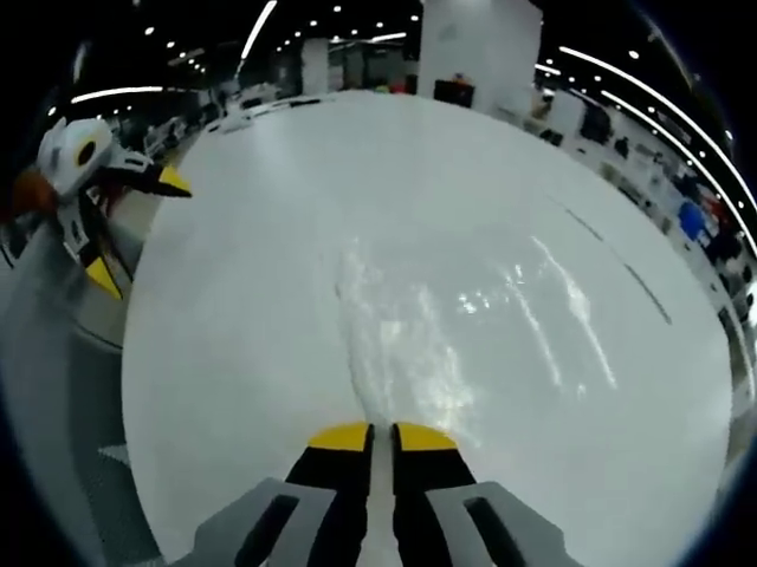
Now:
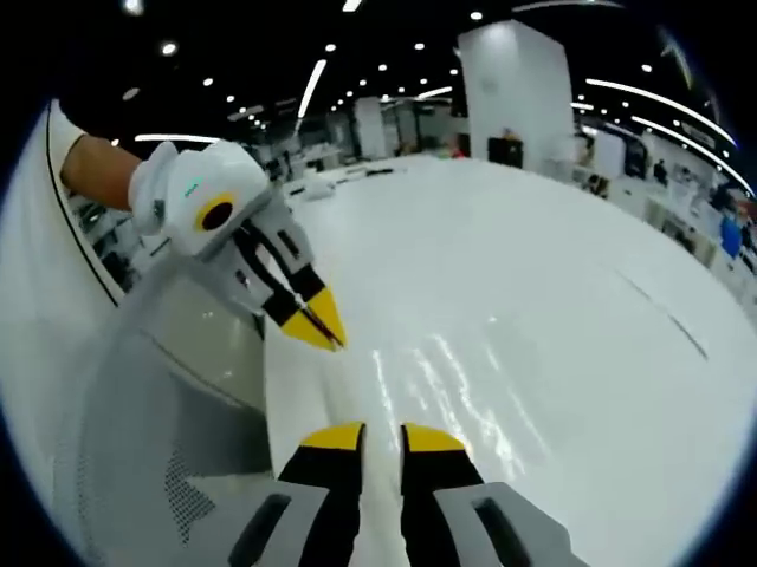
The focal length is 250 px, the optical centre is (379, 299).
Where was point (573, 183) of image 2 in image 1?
[527, 131]
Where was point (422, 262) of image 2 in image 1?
[313, 177]
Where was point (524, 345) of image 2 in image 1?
[422, 268]
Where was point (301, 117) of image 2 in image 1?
[243, 58]
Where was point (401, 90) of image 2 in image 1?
[354, 32]
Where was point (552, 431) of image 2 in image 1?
[457, 396]
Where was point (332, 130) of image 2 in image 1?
[276, 71]
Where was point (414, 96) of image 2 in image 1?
[367, 39]
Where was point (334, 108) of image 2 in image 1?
[279, 48]
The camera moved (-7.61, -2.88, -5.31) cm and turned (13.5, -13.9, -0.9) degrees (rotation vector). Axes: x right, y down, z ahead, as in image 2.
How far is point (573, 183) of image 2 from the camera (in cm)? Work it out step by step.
Match in image 1: (527, 131)
Lens distortion: too large to triangulate
Estimated depth ≈ 169.1 cm
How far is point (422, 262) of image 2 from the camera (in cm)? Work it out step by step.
Match in image 1: (313, 177)
Lens distortion: too large to triangulate
Estimated depth ≈ 38.5 cm
